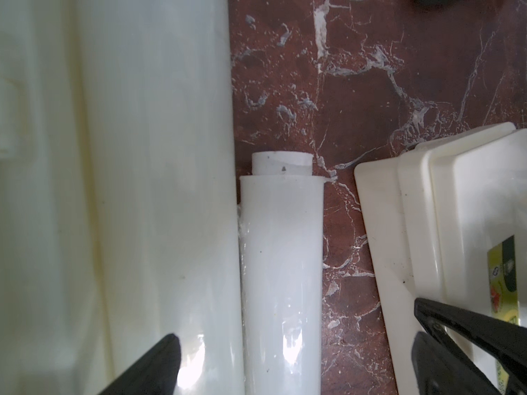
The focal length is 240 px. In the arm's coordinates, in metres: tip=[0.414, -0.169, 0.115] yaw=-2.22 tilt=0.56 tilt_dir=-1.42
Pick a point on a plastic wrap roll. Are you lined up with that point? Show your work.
Plastic wrap roll: pixel (280, 195)
Spot straight below the gripper: (261, 293)
Gap right in the picture ≈ 0.011 m
Gap up in the picture ≈ 0.055 m
Picture right, in the arm's axes = (cos(yaw), sin(yaw)) = (cos(-2.22), sin(-2.22)) = (-0.605, -0.797)
Picture up, in the arm's axes = (-sin(yaw), cos(yaw)) = (0.797, -0.605)
Move = gap right × picture right + gap up × picture up = 0.011 × (-0.605, -0.797) + 0.055 × (0.797, -0.605) = (0.037, -0.042) m
Goal = tip + move = (0.414, -0.169) + (0.037, -0.042) = (0.451, -0.211) m
Length of the move = √(0.037² + (-0.042)²) = 0.056 m
Lined up (within 0.02 m)? 0.056 ≥ 0.02, so no
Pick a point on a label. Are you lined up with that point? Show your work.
Label: pixel (502, 253)
Spot straight below the gripper: (261, 293)
Gap right in the picture ≈ 0.146 m
Gap up in the picture ≈ 0.019 m
Picture right, in the arm's axes = (cos(yaw), sin(yaw)) = (cos(-2.22), sin(-2.22)) = (-0.605, -0.797)
Picture up, in the arm's axes = (-sin(yaw), cos(yaw)) = (0.797, -0.605)
Move = gap right × picture right + gap up × picture up = 0.146 × (-0.605, -0.797) + 0.019 × (0.797, -0.605) = (-0.073, -0.128) m
Goal = tip + move = (0.414, -0.169) + (-0.073, -0.128) = (0.341, -0.297) m
Length of the move = √((-0.073)² + (-0.128)²) = 0.147 m
Lined up (within 0.02 m)? 0.147 ≥ 0.02, so no
